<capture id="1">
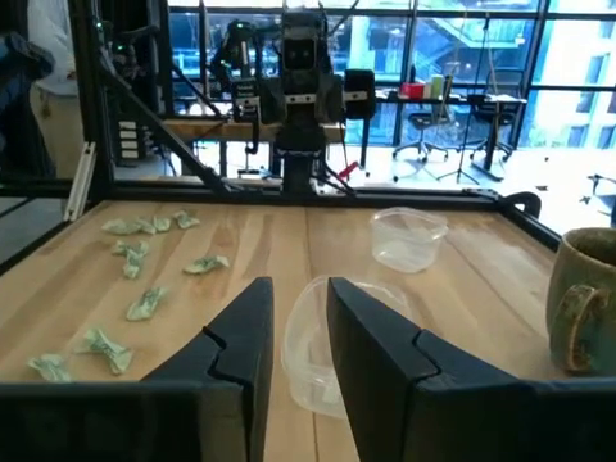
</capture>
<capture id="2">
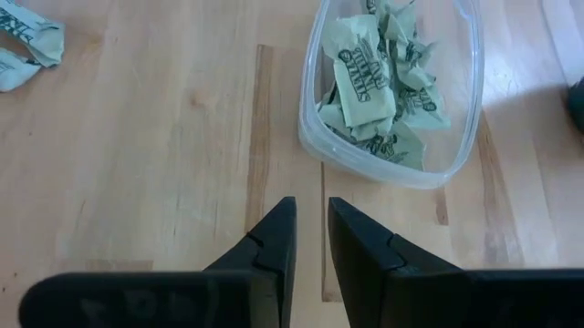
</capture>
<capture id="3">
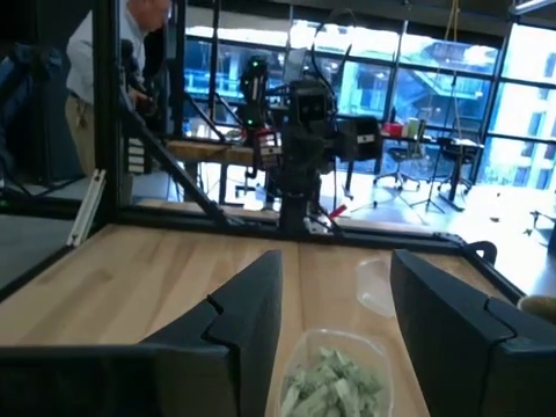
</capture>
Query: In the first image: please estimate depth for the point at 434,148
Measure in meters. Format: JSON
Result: {"result_m": 4.1}
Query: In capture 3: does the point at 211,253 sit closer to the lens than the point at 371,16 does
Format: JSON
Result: {"result": true}
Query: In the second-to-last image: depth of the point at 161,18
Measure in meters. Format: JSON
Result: {"result_m": 0.2}
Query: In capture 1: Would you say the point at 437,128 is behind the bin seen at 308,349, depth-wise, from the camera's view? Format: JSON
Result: {"result": true}
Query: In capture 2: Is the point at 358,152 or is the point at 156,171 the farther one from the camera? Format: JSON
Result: {"result": "point at 156,171"}
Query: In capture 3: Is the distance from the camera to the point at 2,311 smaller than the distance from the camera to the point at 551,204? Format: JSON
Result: {"result": true}
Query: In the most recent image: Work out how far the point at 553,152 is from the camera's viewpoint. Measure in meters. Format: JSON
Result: {"result_m": 4.1}
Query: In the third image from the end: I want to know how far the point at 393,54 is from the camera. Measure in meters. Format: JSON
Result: {"result_m": 4.0}
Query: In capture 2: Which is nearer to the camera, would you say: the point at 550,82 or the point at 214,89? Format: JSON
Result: {"result": "point at 214,89"}
